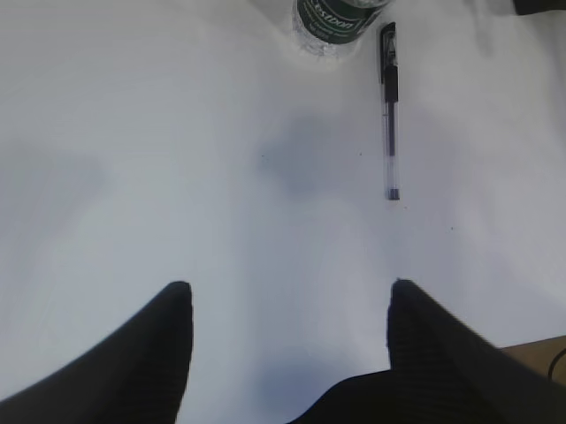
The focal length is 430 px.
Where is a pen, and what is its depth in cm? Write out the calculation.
Position in the image: (387, 34)
Endpoints: (387, 24), (393, 200)
Size in pixels = sqrt((393 - 387)^2 + (200 - 24)^2) = 176 px
True size: about 15.1 cm
Distance = focal length * true size / size in pixels = 430 * 15.1 / 176 = 36.9 cm
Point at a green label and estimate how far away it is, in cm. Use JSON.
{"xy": [334, 21], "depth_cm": 30.5}
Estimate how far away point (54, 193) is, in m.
0.313
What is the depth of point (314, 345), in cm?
34.2
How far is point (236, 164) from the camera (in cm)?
34.1
